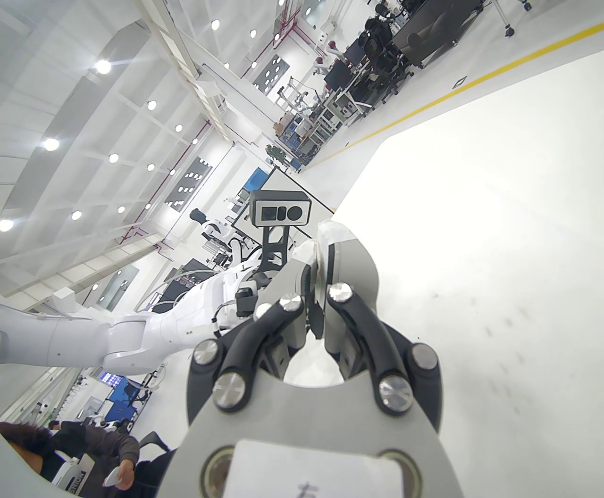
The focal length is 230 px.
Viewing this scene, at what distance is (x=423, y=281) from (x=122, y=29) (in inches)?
170.77

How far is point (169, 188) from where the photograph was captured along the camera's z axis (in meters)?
5.707

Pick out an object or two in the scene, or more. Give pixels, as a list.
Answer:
- key (320,279)

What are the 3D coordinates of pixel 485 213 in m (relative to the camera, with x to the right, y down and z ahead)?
(0.206, -0.027, 0.248)

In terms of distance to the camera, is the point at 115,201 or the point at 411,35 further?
the point at 115,201

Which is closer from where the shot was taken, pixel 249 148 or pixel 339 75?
pixel 339 75

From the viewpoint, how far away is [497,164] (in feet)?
0.897

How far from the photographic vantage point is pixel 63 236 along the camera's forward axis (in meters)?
3.726

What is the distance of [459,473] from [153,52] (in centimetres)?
501.2

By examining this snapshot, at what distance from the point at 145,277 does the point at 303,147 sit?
523.9 cm

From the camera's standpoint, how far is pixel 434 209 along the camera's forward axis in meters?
0.324

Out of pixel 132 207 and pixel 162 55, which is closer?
pixel 162 55

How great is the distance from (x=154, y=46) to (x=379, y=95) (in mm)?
4171

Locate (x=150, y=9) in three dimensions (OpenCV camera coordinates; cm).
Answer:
(-193.2, -286.0, 249.2)

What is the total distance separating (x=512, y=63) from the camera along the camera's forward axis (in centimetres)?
155.5

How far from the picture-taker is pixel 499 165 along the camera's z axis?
26.8 centimetres

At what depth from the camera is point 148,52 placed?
3.171 meters

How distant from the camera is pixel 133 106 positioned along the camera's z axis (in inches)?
139.10
